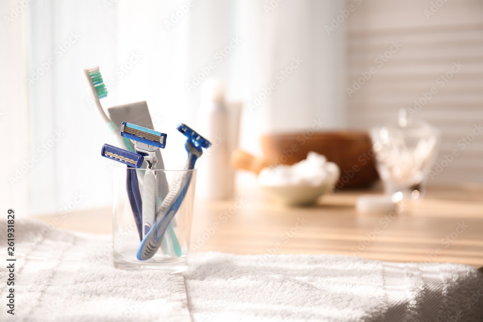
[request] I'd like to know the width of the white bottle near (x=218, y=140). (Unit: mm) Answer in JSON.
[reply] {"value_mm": 46}
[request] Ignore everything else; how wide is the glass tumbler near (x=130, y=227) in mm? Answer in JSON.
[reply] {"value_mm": 68}
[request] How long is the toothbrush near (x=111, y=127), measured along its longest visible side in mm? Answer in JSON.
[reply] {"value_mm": 182}
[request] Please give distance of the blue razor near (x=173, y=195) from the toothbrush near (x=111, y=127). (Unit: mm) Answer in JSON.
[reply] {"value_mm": 82}
